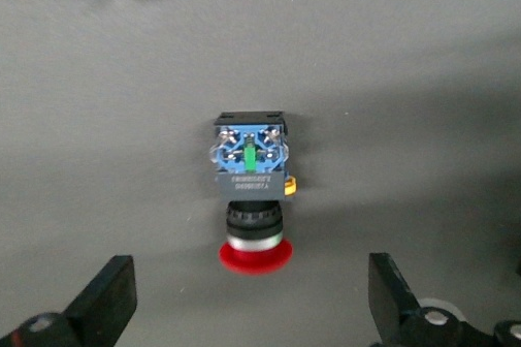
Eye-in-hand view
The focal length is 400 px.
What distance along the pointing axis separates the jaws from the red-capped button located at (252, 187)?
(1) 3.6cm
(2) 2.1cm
1
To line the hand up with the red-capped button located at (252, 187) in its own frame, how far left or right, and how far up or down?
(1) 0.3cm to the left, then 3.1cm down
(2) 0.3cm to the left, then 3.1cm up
2
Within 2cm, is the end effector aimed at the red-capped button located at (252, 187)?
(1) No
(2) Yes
1
